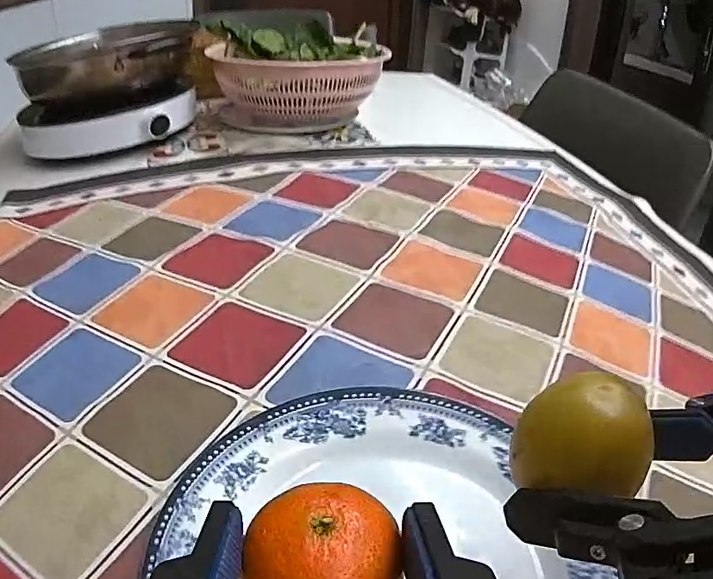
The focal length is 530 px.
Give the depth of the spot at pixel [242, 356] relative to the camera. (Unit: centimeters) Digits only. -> 32.3
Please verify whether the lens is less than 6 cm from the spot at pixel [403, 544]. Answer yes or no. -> no
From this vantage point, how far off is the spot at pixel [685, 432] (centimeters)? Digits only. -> 14.9
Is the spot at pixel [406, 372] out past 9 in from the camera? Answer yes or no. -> yes
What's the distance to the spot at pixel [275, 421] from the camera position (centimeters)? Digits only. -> 26.5
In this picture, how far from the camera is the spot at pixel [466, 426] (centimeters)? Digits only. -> 27.4
